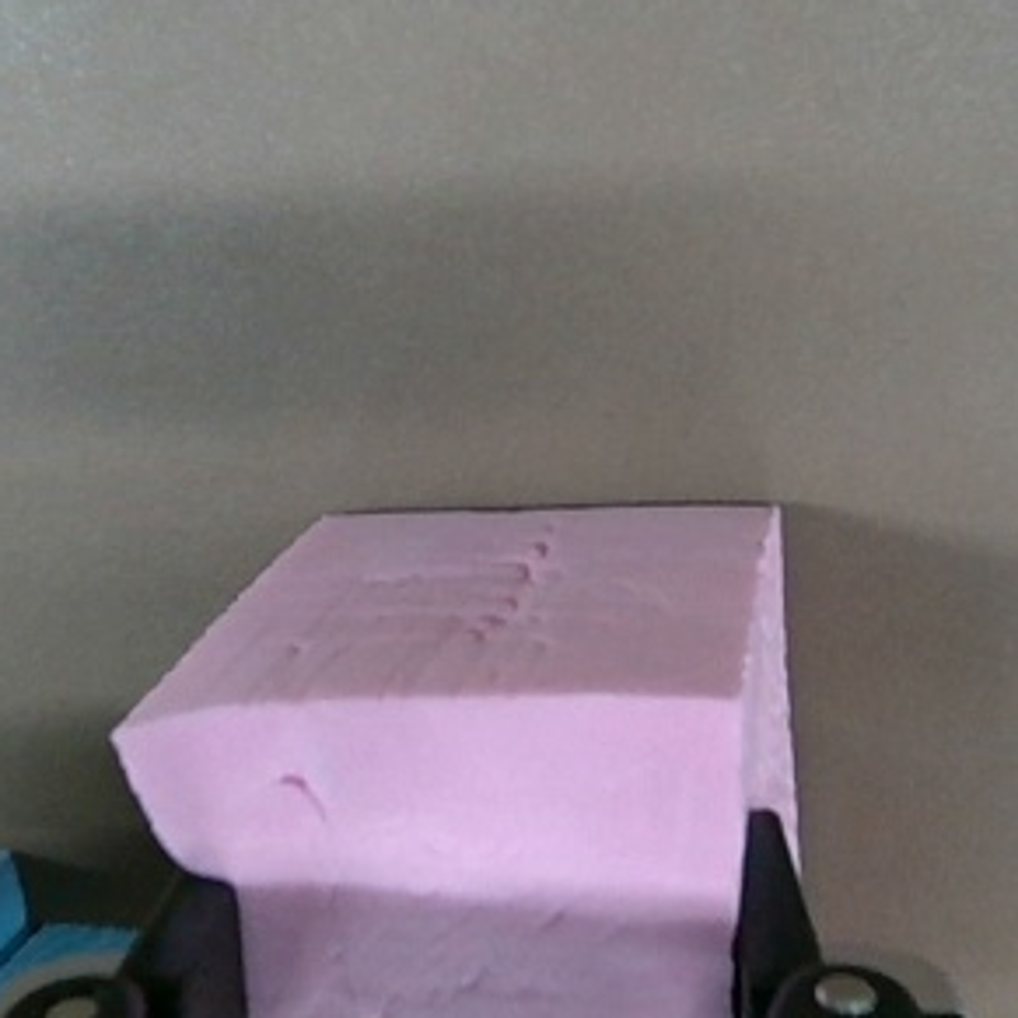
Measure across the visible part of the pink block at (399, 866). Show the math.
True span ~ 5.4 cm
Edge pixels: (201, 873), (740, 856)
Span in the image = sqrt((740 - 201)**2 + (873 - 856)**2) = 539 px
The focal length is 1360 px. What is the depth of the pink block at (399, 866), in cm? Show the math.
Depth = focal length * true span / span in the image = 1360 * 5.4 / 539 = 13.6 cm
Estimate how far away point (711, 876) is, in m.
0.125
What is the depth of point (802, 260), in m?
0.172
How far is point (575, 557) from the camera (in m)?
0.164
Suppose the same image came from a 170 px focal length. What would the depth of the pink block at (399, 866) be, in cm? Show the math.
Depth = focal length * true span / span in the image = 170 * 5.4 / 539 = 1.7 cm
